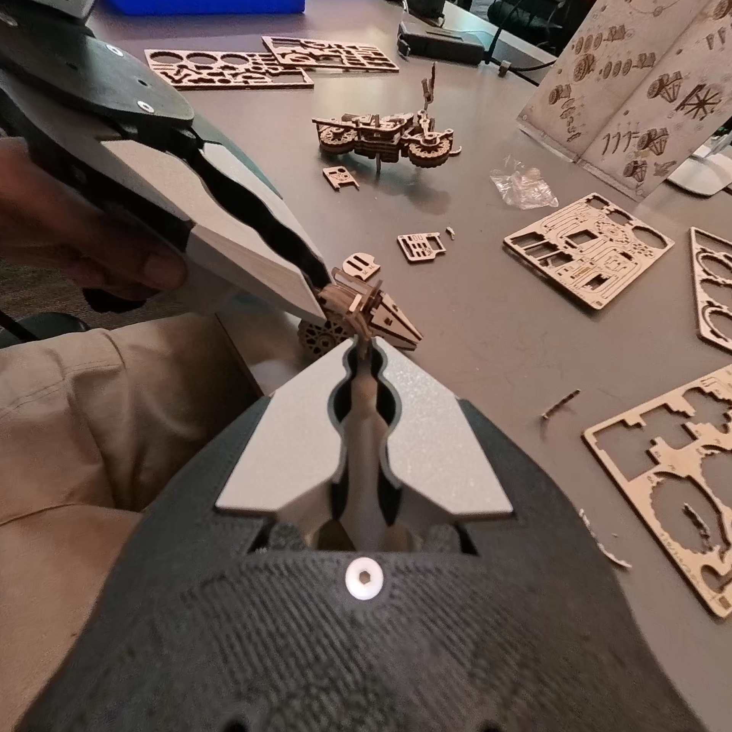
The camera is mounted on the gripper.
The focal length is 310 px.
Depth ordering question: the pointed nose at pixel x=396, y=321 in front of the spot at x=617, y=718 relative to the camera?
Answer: no
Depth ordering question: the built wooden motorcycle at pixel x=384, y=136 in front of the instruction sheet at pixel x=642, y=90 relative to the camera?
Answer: yes
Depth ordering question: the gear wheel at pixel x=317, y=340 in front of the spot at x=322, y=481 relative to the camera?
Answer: no
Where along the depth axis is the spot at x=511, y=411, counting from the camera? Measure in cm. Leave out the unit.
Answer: 17.8
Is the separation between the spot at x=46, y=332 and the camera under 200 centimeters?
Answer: yes
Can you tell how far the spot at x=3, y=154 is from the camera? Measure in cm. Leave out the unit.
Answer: 12.2
